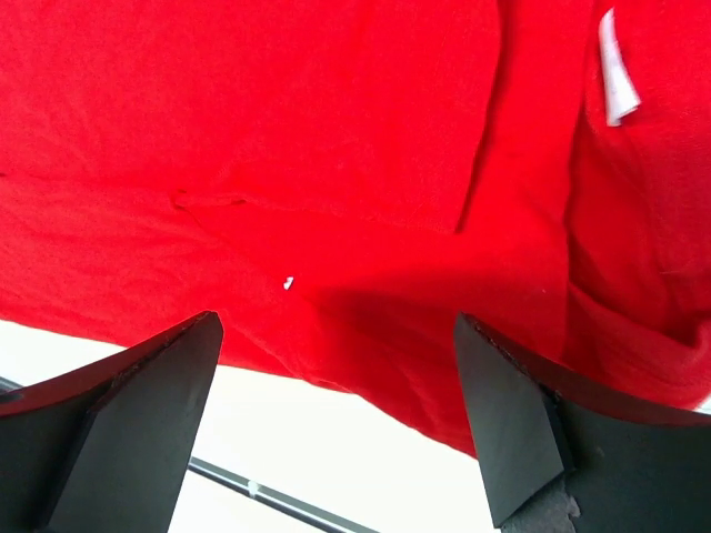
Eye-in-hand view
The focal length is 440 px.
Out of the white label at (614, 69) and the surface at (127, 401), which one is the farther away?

The white label at (614, 69) is the farther one.

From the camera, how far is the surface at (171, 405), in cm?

Its depth is about 10.8 cm.

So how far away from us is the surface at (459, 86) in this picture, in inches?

6.0 in.

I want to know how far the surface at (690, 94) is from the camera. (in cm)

The depth is 12.7 cm.

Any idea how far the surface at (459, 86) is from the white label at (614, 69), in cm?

Best guess: 4.9 cm.

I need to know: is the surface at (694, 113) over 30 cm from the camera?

no

